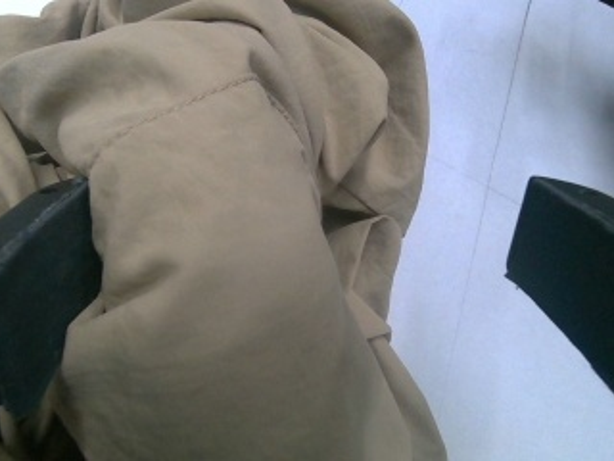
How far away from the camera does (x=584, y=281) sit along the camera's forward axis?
0.078m

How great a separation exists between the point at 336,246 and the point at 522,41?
0.855 ft

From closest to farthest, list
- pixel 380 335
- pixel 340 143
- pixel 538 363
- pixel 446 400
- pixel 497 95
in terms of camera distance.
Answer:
pixel 340 143 → pixel 380 335 → pixel 446 400 → pixel 538 363 → pixel 497 95

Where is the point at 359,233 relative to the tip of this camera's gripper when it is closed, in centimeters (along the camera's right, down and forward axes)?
(2.2, 0.6, 5.7)

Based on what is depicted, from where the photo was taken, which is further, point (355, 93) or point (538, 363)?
point (538, 363)

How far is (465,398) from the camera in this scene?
193 millimetres

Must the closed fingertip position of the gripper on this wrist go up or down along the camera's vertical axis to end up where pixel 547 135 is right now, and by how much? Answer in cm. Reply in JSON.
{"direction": "up", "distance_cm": 5.9}

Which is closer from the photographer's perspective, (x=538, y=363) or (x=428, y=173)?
(x=538, y=363)

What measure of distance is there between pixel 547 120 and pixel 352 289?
0.715ft

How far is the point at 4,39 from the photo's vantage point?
0.431 ft

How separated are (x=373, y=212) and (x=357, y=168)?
1.9 cm

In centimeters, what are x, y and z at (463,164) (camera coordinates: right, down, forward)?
(9.3, -3.9, 25.3)

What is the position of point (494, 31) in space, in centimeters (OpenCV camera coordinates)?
(13.9, -14.8, 31.6)

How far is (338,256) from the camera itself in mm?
166

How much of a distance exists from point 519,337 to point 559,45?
0.246 metres

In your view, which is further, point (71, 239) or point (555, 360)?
point (555, 360)

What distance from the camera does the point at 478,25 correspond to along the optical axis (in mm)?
314

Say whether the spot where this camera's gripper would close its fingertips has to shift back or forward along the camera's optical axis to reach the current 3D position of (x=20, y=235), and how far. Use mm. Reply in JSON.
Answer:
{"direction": "back", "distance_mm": 44}

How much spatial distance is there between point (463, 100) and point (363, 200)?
0.153 m

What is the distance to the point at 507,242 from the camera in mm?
238

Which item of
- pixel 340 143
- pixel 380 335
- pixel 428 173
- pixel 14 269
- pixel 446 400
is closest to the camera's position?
pixel 14 269

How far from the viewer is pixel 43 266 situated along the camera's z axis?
0.068m

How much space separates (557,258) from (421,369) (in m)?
0.123

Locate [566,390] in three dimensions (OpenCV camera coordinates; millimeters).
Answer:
(127, 79, 211)

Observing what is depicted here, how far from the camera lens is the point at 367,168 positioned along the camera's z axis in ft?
0.552

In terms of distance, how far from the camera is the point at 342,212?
171mm

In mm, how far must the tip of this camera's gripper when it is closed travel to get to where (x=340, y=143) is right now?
46
